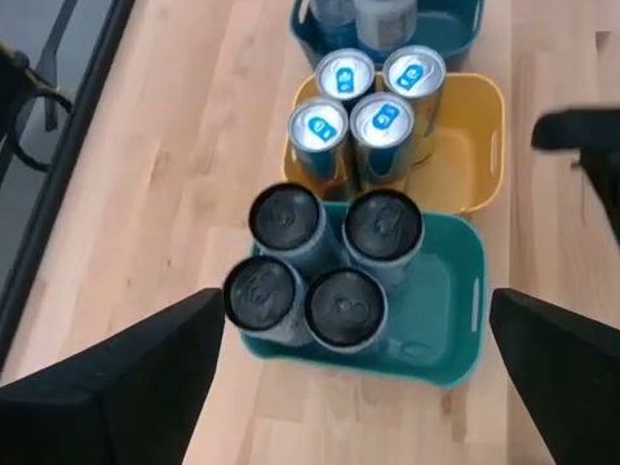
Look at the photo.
depth to point (442,140) - 18.4 inches
straight-line distance point (132,368) to point (442,140) - 17.9 inches
depth at point (381,172) - 14.5 inches
point (528,32) to point (54,195) dist - 24.2 inches
point (469,206) to point (452,443) straight line - 9.1 inches
